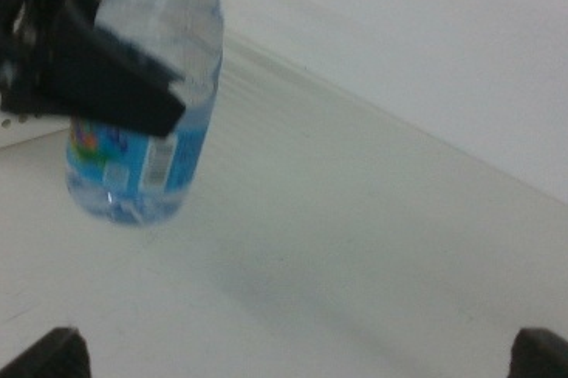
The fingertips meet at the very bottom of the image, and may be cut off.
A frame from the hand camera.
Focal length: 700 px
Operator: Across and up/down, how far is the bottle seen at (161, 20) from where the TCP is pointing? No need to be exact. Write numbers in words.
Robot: Left: fifty-three millimetres / up: thirty-three millimetres
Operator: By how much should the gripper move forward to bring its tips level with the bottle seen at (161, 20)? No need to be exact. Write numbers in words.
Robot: Two hundred thirteen millimetres
